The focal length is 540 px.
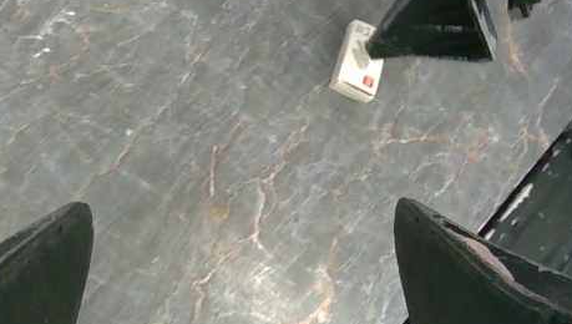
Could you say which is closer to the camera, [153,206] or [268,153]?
[153,206]

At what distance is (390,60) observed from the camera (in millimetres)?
422

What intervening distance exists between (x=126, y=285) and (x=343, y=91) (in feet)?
0.661

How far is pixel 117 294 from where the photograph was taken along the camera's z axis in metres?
0.309

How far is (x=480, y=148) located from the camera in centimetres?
42.9

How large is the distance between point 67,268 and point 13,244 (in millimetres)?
21

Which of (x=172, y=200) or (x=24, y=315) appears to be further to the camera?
(x=172, y=200)

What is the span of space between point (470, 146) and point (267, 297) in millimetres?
201

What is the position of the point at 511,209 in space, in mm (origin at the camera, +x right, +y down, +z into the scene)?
(171, 36, 423)

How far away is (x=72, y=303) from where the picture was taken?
130 mm

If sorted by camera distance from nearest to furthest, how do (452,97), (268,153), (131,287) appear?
1. (131,287)
2. (268,153)
3. (452,97)

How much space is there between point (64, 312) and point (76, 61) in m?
0.249

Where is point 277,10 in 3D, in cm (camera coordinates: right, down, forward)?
(-0.7, -11.3, 39.9)

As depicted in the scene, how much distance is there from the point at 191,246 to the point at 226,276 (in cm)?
2.8

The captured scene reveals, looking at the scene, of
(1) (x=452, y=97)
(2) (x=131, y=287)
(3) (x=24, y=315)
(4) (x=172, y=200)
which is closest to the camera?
(3) (x=24, y=315)

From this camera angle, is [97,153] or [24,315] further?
[97,153]

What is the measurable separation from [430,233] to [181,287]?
22.9cm

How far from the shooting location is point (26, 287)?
0.334 ft

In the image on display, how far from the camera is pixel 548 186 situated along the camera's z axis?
44.1 cm

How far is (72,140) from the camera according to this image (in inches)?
12.67

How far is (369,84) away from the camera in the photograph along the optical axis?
0.389m

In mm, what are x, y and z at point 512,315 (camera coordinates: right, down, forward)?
(34, 23, 85)

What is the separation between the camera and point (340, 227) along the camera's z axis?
0.370 meters
